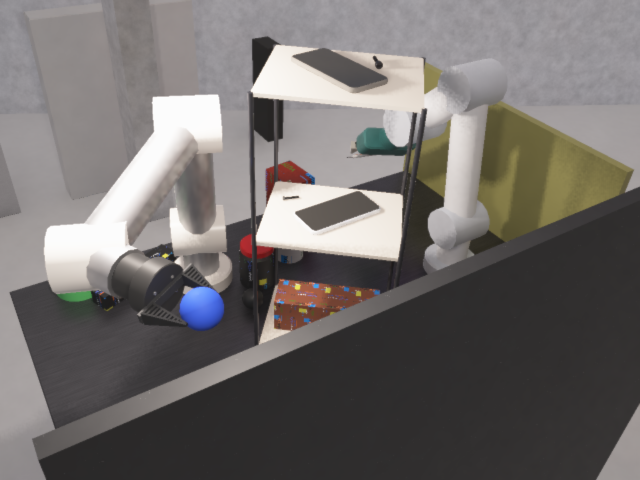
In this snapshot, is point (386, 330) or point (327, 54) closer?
point (386, 330)

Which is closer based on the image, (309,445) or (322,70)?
(309,445)

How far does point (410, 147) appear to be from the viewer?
1047 millimetres

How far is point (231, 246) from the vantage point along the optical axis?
1.388 meters

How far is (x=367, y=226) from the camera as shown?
1025 millimetres

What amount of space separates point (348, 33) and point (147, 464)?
11.322 ft

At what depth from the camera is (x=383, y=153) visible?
1387 millimetres

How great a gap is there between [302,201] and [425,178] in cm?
65.1

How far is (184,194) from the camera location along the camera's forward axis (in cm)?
108.5

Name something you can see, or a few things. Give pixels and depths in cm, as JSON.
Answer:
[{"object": "jar", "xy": [262, 264], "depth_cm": 122.4}, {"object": "ball", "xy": [202, 308], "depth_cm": 75.6}]

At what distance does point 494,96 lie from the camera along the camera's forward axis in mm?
1121

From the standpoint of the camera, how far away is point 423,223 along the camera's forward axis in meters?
1.496

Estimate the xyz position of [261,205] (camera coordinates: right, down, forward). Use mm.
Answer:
(-288, -170, 2983)

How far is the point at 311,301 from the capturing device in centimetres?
114.0

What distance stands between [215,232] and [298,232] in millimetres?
243

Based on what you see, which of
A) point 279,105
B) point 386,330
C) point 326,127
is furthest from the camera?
point 326,127

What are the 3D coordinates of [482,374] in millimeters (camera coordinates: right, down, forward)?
(202, 167, 753)

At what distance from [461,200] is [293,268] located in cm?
38.9
